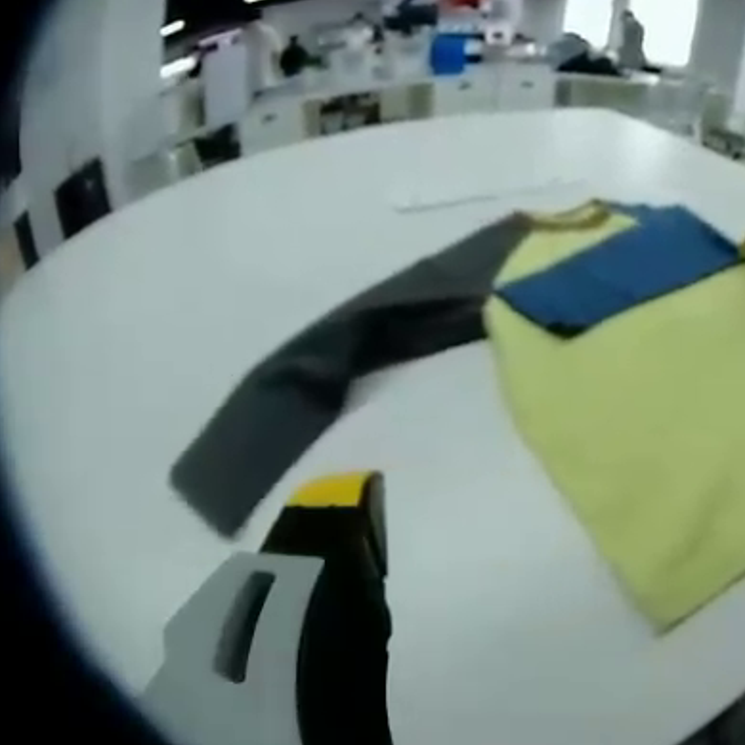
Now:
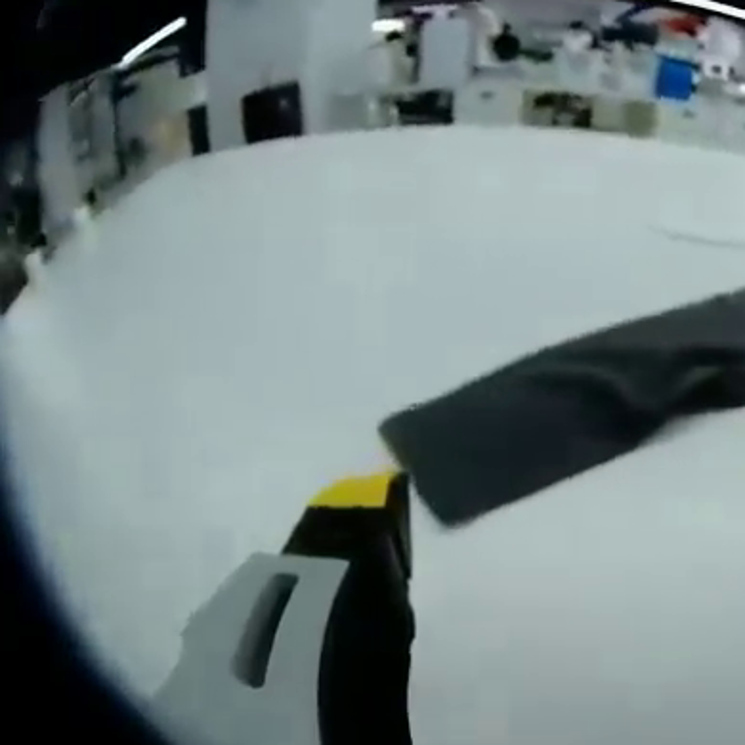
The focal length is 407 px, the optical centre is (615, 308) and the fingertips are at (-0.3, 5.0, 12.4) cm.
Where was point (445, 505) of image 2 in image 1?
[223, 518]
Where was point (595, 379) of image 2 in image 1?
[292, 368]
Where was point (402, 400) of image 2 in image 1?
[187, 437]
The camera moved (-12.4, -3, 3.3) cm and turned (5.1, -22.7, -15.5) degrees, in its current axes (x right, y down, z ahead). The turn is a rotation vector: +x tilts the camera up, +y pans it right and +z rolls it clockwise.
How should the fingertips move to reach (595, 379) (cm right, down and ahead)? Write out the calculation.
In image 1: (292, 368)
Lens distortion: too large to triangulate
Depth by eye ~ 29.2 cm
Right of the camera = (x - centre x) * depth / focal length = (595 - 615) * 29.2 / 407 = -1.4 cm
Down from the camera = (y - centre y) * depth / focal length = (379 - 308) * 29.2 / 407 = 5.1 cm
Offset = (right, down, depth) - fingertips = (-1.4, 5.1, 29.2) - (-0.3, 5.0, 12.4) = (-1.1, 0.1, 16.8) cm
Between the fingers? no
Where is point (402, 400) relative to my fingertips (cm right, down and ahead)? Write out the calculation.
In image 1: (187, 437)
Lens distortion: too large to triangulate
Depth by eye ~ 25.7 cm
Right of the camera ~ -15.3 cm
Down from the camera ~ 6.5 cm
Offset = (right, down, depth) - fingertips = (-15.3, 6.5, 25.7) - (-0.3, 5.0, 12.4) = (-15.0, 1.5, 13.3) cm
Between the fingers? no
